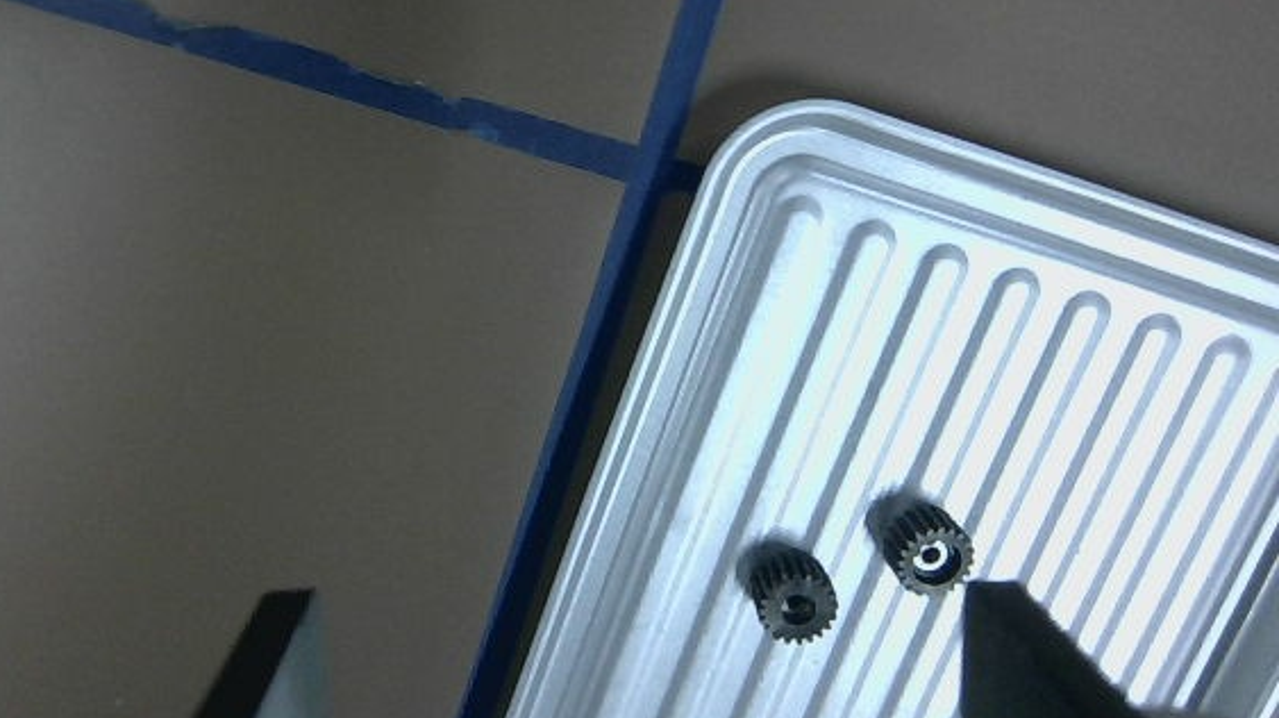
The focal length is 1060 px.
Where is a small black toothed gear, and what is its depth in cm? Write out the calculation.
Position in the image: (791, 591)
Endpoints: (757, 614), (828, 579)
Span in the image = √((828 - 757)² + (614 - 579)²) = 79 px
Real span ≈ 2.2 cm
Depth = focal length × real span / span in the image = 1060 × 2.2 / 79 = 29.5 cm
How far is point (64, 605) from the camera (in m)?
0.303
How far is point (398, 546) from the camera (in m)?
0.298
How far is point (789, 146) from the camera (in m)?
0.269
